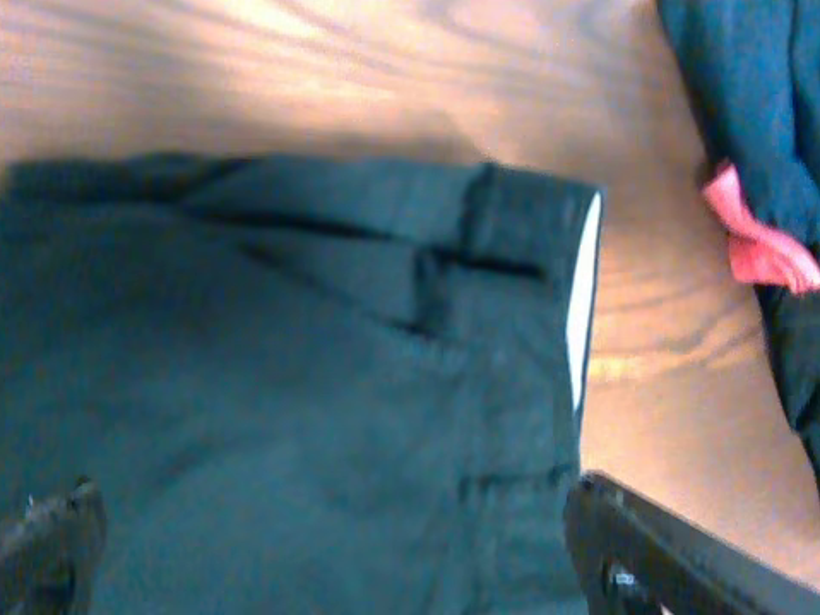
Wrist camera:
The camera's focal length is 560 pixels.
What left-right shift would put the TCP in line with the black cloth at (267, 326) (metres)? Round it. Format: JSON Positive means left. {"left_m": 0.03}
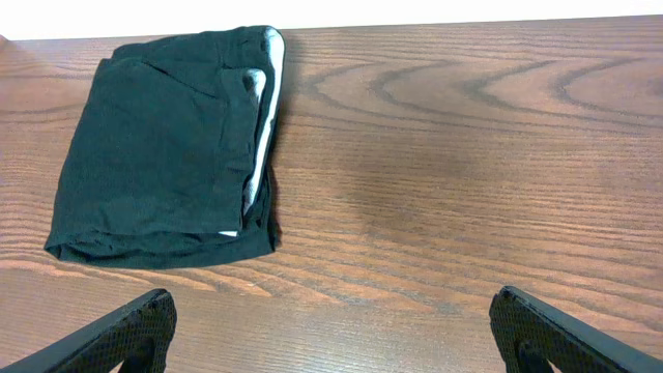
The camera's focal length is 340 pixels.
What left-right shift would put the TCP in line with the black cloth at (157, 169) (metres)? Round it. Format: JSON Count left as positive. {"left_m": 0.19}
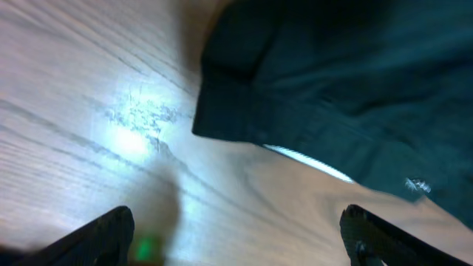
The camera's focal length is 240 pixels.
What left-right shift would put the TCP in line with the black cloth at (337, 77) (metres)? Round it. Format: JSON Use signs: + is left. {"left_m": -0.08}
